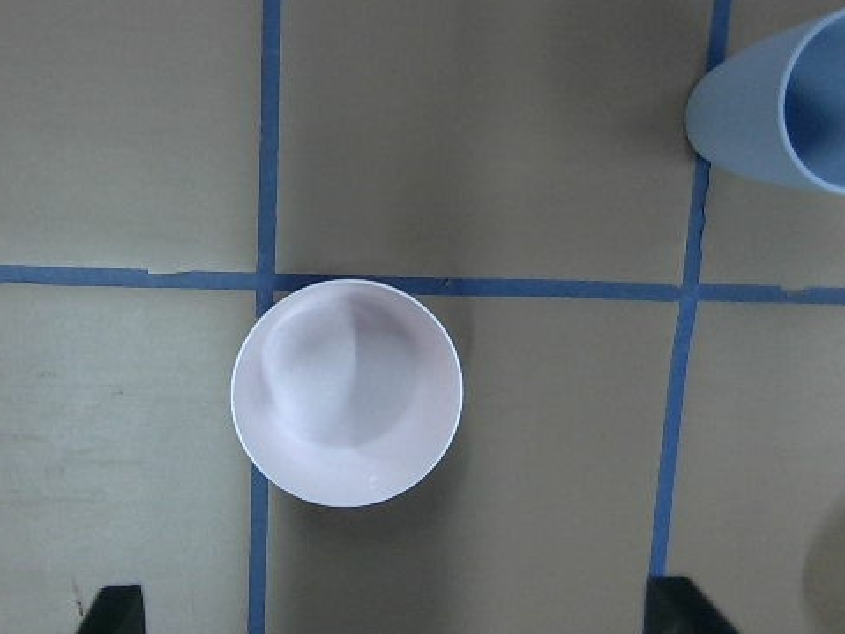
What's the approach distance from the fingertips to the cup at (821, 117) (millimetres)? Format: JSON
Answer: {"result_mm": 274}
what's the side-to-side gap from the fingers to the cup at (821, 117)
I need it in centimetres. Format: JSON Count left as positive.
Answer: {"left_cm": -23.8}
